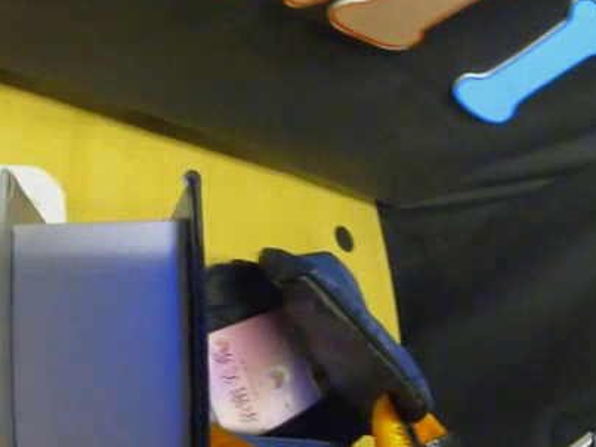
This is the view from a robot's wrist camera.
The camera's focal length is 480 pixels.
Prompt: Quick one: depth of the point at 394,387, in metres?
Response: 0.373 metres

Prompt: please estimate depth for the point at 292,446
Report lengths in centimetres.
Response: 45.0 centimetres

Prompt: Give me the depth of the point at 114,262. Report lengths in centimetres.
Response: 8.6 centimetres

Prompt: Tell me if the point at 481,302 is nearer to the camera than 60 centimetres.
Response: Nope

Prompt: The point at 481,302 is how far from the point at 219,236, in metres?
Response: 0.514 metres

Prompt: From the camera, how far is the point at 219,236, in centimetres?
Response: 65.9 centimetres

